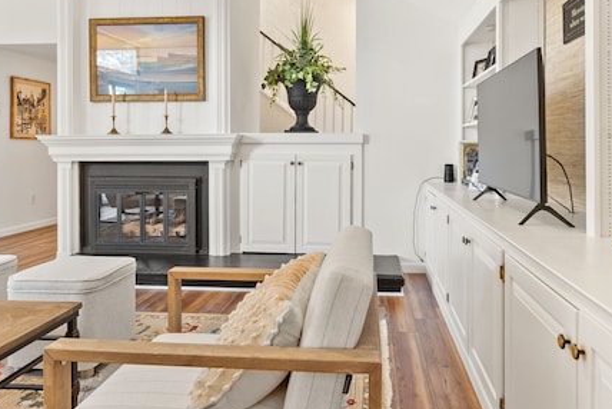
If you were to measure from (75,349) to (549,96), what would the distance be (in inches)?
94.8

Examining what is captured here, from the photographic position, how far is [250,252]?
14.3ft

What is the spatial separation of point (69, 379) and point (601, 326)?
1.17m

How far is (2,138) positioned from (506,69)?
5.94m

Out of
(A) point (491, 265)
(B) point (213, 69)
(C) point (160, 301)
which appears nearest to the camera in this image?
(A) point (491, 265)

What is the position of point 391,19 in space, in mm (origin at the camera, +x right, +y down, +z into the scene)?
(720, -1563, 4048)

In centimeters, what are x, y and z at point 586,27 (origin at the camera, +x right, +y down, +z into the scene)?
(94, -59, 158)

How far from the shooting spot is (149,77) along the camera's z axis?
14.3 feet

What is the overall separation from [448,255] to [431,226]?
33.9 inches

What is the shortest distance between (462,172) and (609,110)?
7.60 feet

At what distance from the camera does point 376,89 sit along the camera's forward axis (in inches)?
162

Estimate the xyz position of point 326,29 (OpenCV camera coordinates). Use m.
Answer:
(0.28, -2.30, 6.33)

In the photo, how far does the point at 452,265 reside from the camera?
266cm

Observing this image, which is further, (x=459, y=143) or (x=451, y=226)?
(x=459, y=143)

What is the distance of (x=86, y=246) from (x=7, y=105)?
9.26 feet

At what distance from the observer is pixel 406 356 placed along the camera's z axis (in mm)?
2565

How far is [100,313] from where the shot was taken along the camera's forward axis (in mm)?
2444

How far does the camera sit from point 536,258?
1.31 m

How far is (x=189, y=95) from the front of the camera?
4324 mm

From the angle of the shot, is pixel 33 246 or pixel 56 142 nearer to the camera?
pixel 56 142

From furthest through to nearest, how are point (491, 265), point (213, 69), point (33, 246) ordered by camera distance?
point (33, 246) → point (213, 69) → point (491, 265)

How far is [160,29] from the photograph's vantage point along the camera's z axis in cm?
429

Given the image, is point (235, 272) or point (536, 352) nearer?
point (536, 352)
